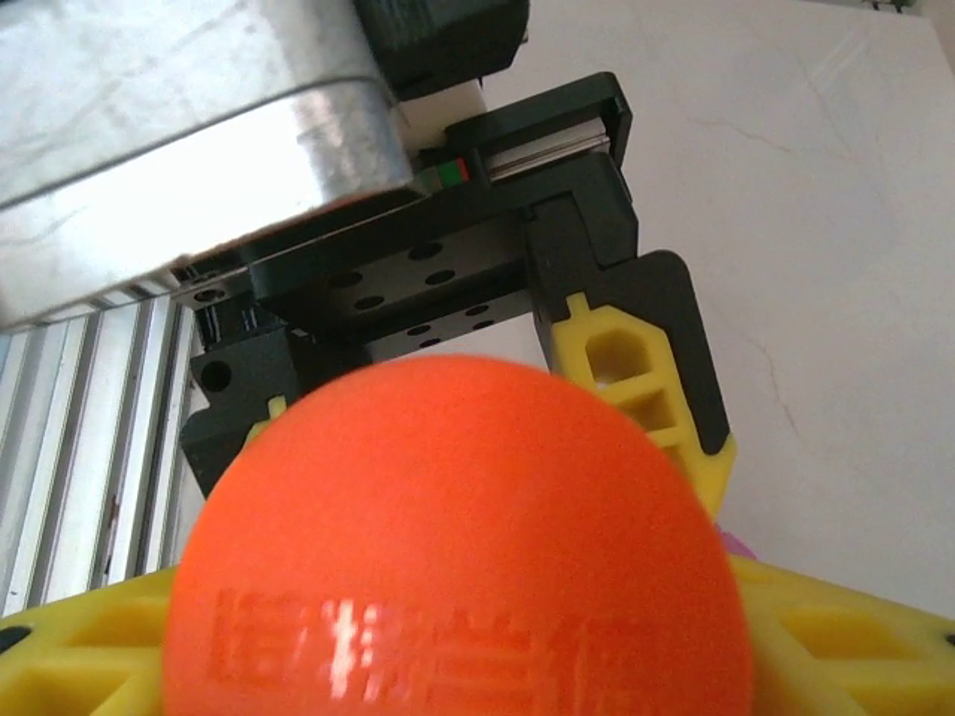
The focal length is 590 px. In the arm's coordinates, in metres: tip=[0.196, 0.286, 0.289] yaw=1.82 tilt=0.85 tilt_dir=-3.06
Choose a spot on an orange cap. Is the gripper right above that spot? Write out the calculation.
Orange cap: at (452, 537)
Going straight down, the gripper lands at: (483, 567)
Offset right in the image ~ -0.012 m
Offset up in the image ~ 0.001 m
Image right, in the arm's axes = (cos(yaw), sin(yaw)) = (cos(1.82), sin(1.82)) = (-0.247, 0.969)
Image up, in the arm's axes = (-sin(yaw), cos(yaw)) = (-0.969, -0.247)
Move = offset right * image right + offset up * image up = -0.012 * (-0.247, 0.969) + 0.001 * (-0.969, -0.247) = (0.002, -0.012) m
Goal = tip + move = (0.196, 0.286) + (0.002, -0.012) = (0.198, 0.274) m
Distance to move = sqrt(0.002**2 + (-0.012)**2) = 0.012 m
Lined up (within 0.02 m)? 0.012 < 0.02, so yes
